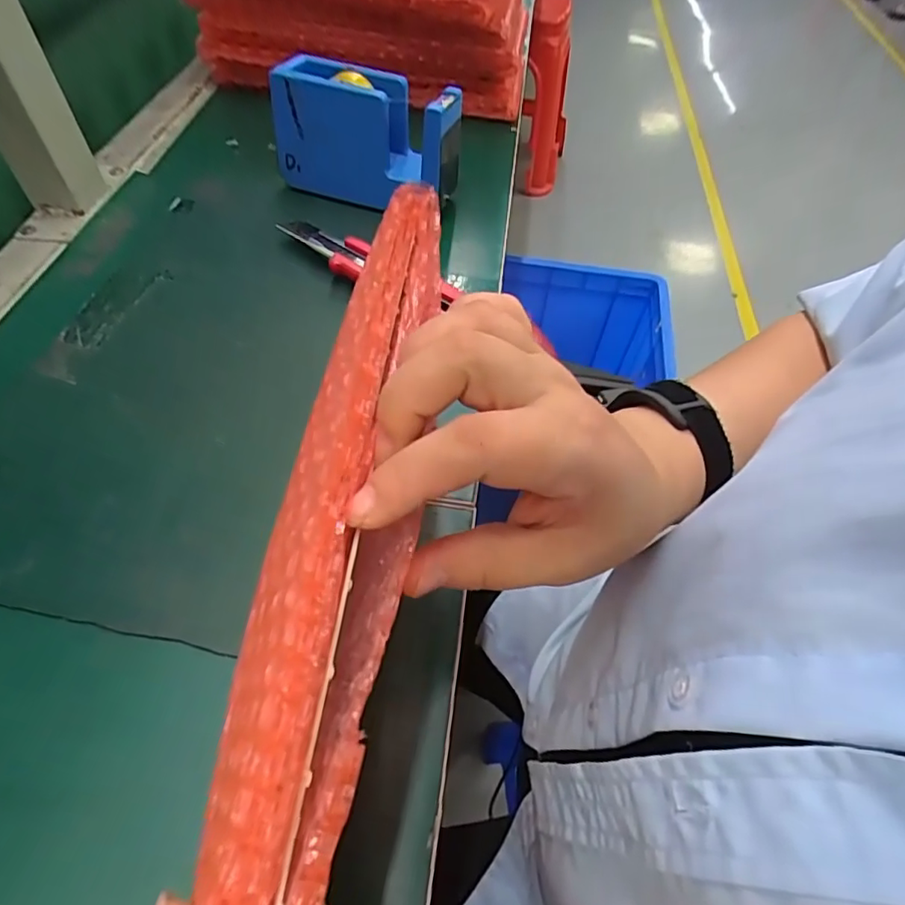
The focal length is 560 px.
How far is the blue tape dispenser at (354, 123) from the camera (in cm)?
40.6
